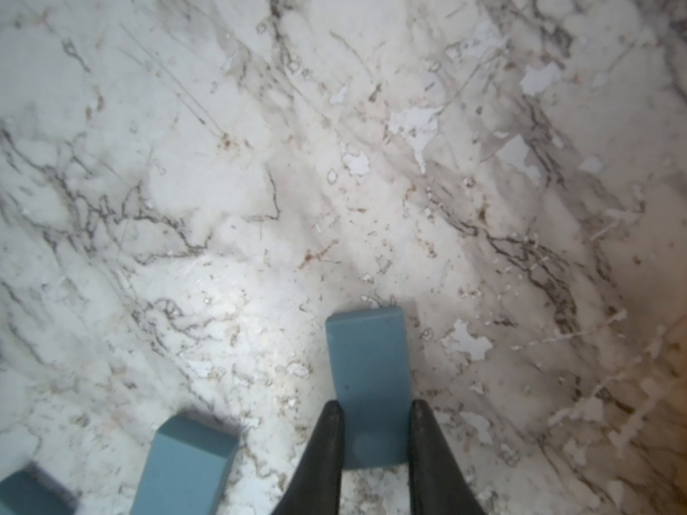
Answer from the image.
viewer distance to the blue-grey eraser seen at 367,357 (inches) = 3.6
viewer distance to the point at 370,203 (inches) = 3.7
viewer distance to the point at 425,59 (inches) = 3.6
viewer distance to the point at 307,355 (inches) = 4.0
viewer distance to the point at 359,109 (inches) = 3.7
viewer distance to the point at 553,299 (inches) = 3.6
